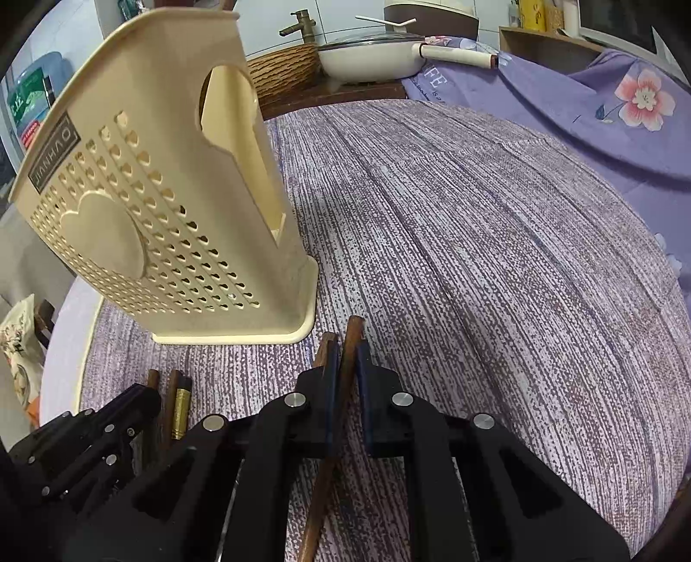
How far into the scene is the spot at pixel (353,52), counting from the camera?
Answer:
approx. 43.8 cm
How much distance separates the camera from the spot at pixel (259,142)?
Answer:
approx. 9.8 cm
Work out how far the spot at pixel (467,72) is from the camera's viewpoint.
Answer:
approx. 40.8 cm
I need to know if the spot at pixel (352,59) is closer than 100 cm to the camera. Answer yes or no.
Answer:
yes
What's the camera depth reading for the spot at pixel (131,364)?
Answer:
approx. 15.3 cm
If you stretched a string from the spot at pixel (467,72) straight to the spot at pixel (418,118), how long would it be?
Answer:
approx. 30.3 cm
